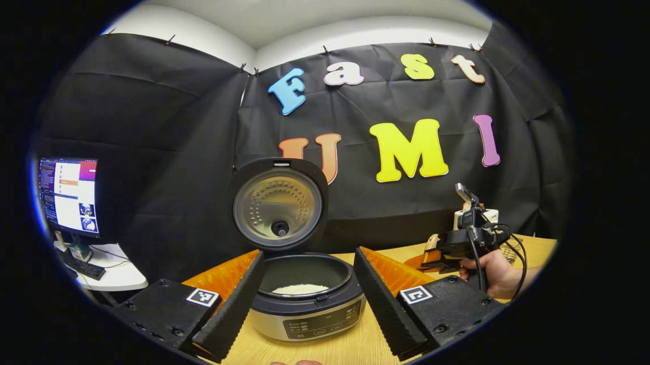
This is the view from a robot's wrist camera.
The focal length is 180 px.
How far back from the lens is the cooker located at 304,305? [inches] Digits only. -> 7.5
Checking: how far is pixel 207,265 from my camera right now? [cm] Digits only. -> 67.5
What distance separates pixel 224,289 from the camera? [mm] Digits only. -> 75
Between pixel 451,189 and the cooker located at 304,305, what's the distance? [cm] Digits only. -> 76.2
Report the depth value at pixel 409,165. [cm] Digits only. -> 71.7
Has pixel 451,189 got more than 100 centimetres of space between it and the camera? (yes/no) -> no
